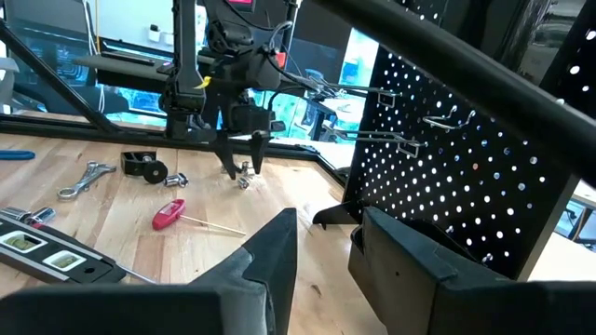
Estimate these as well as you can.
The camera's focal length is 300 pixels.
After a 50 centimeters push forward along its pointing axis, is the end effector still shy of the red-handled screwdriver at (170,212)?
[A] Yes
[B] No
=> B
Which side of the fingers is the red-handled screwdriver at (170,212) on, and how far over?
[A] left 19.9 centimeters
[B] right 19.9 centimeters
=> A
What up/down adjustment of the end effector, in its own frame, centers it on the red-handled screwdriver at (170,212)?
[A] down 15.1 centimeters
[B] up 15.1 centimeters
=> A
